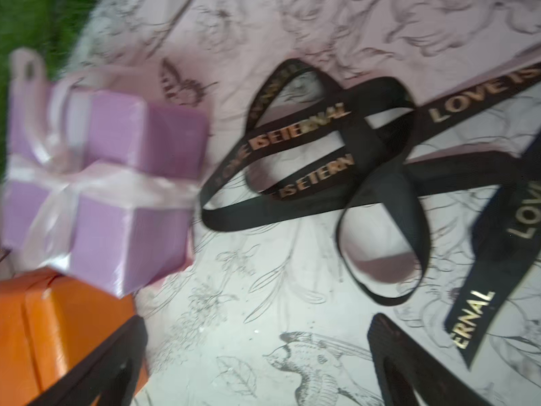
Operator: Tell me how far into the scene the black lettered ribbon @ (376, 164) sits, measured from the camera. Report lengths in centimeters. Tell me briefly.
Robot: In this image, the depth of the black lettered ribbon @ (376, 164) is roughly 18.5 centimeters.
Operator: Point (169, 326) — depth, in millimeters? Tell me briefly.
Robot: Point (169, 326) lies at roughly 245 millimeters from the camera.
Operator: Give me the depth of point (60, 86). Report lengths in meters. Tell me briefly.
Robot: The estimated depth of point (60, 86) from the camera is 0.153 meters.
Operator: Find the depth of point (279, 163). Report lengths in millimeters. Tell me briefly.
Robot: From the lens, point (279, 163) is about 204 millimeters away.
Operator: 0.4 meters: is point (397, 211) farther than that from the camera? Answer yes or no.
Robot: No.
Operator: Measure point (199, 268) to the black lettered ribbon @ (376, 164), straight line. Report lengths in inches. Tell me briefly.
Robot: From point (199, 268) to the black lettered ribbon @ (376, 164) it is 7.3 inches.
